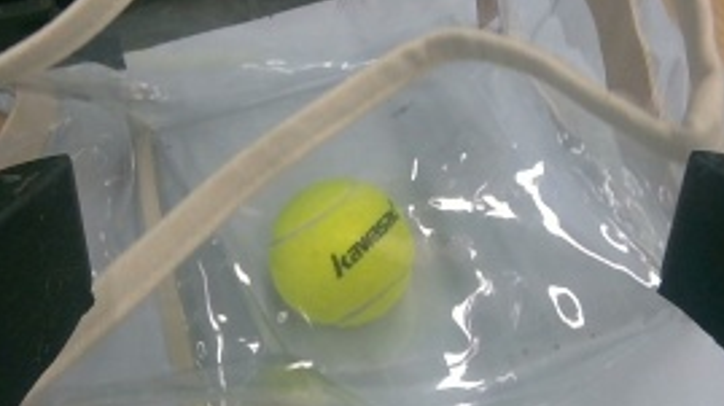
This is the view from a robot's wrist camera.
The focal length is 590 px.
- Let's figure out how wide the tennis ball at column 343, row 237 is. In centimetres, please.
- 6.2 centimetres.
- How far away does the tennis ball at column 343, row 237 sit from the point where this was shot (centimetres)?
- 24.2 centimetres.
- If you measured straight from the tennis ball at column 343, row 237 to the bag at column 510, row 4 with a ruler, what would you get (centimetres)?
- 19.6 centimetres.
